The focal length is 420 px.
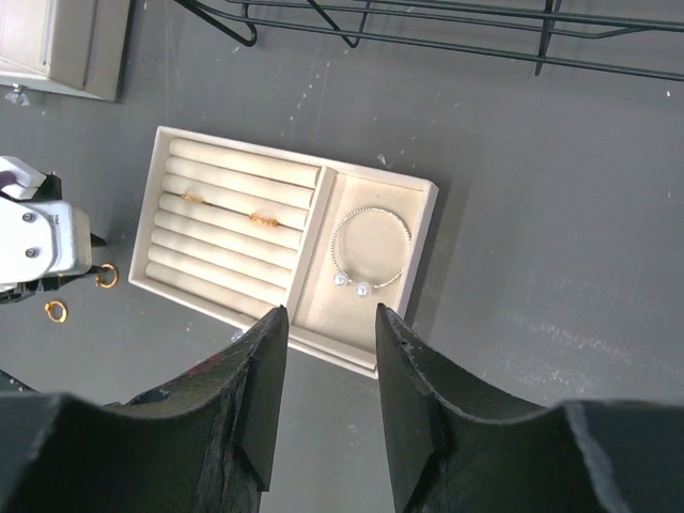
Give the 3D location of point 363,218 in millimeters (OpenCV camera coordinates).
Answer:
(16, -30, 300)

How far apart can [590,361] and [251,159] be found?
0.270m

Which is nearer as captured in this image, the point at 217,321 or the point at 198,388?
the point at 198,388

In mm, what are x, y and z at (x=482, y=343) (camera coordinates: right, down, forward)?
(93, 55, 277)

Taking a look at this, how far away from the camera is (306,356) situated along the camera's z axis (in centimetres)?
32.5

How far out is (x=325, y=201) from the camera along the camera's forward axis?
30.2cm

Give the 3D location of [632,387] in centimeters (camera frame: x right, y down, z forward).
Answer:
(17.3, 7.6, 24.7)

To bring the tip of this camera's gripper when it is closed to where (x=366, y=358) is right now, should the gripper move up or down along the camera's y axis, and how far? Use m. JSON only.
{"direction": "down", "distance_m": 0.049}

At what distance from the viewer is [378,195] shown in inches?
11.64

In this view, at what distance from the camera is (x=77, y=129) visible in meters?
0.411

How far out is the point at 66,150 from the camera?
418mm

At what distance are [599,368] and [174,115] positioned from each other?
378mm

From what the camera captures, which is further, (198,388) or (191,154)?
(191,154)

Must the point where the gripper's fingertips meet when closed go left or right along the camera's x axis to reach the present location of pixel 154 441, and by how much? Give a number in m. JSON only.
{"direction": "left", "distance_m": 0.017}

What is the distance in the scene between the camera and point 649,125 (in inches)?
9.50

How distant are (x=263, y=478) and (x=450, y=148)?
0.241 metres

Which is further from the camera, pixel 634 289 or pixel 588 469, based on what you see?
pixel 634 289

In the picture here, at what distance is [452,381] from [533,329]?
0.682 feet

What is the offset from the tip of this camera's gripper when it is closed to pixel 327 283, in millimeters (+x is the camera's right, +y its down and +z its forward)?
(-7, -3, 163)

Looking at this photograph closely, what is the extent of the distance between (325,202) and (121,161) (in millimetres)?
221

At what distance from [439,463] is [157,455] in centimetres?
3.8

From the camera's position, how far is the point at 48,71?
1.068ft

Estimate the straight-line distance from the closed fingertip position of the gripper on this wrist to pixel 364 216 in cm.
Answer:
16.0

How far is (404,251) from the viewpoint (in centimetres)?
29.0

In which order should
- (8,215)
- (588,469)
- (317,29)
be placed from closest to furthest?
1. (588,469)
2. (8,215)
3. (317,29)

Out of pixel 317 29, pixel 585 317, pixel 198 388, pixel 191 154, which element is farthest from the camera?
pixel 191 154

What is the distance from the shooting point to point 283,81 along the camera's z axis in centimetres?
32.7
